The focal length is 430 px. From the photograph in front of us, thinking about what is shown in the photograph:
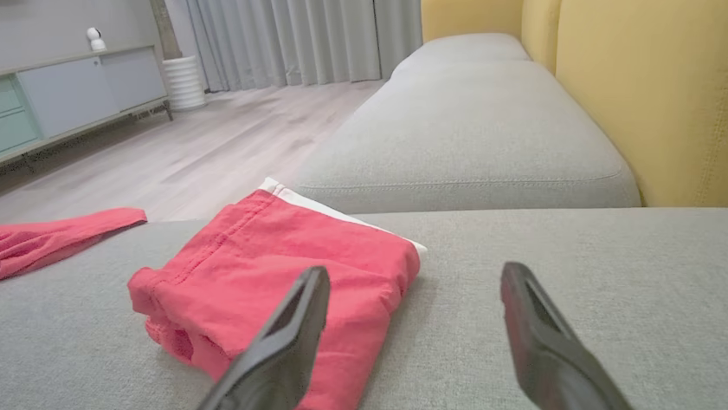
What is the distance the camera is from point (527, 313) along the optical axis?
88 mm

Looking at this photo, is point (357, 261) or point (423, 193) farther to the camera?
point (423, 193)

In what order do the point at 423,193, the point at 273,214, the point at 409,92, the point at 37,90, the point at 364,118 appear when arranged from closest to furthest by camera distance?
the point at 273,214
the point at 423,193
the point at 364,118
the point at 409,92
the point at 37,90

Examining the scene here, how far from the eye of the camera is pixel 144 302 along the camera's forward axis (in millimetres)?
267

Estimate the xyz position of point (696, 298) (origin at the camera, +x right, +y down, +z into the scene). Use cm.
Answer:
(22.6, 6.3, 26.1)

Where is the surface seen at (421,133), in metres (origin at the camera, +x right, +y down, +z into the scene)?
(0.100, -0.123, 0.753)

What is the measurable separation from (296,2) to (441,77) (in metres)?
2.924

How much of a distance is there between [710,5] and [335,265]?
0.527 metres

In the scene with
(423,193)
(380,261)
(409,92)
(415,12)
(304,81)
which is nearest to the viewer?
(380,261)

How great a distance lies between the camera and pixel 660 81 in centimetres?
57.3

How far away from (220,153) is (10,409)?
6.782 ft

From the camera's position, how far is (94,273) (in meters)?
0.415

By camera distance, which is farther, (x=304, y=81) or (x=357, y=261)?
(x=304, y=81)

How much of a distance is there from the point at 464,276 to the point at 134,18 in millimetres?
3803

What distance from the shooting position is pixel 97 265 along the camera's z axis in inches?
17.07

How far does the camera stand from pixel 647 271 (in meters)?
0.295

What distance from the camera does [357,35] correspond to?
12.336 feet

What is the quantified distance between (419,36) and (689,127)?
3.416 metres

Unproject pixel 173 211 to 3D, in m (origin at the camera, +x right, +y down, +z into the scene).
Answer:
(-0.675, 0.029, 1.600)

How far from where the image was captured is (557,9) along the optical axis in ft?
4.820

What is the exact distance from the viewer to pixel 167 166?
2148 mm

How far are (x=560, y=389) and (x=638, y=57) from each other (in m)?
0.763

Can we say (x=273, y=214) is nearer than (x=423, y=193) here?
Yes
